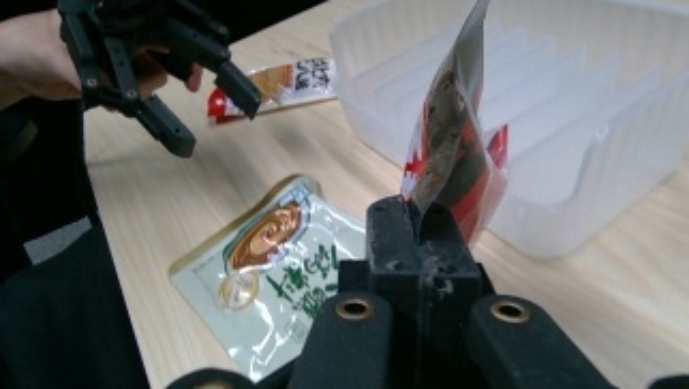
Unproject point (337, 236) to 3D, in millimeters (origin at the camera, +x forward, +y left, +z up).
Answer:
(294, 5, -26)

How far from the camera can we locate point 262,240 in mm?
306

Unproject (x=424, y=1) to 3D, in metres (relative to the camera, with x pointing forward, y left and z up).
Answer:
(0.387, -0.067, 0.162)

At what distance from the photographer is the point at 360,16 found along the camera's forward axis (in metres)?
0.366

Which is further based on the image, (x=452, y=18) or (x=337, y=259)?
(x=452, y=18)

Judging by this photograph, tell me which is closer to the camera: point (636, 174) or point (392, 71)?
point (636, 174)

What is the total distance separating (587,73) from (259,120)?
0.955ft

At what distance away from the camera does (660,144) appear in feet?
0.785

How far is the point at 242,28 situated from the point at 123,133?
2.272ft

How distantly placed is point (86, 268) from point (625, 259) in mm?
407

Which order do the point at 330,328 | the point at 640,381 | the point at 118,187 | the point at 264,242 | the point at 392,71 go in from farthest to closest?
the point at 118,187, the point at 392,71, the point at 264,242, the point at 640,381, the point at 330,328

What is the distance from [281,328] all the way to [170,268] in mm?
104

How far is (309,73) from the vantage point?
0.481m

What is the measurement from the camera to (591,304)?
0.766 ft

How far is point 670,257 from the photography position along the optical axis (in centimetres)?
24.2

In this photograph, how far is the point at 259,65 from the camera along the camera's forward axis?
1.870 feet

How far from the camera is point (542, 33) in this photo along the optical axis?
0.332 metres

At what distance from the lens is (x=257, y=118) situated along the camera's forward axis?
1.541ft

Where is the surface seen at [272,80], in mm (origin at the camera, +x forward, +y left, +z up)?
(487, 74, 119)

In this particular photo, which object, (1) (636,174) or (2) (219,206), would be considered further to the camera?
(2) (219,206)

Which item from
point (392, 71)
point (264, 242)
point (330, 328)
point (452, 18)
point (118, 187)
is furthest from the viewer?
point (118, 187)

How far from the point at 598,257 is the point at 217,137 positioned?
348 millimetres

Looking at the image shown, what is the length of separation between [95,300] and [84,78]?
0.183 meters
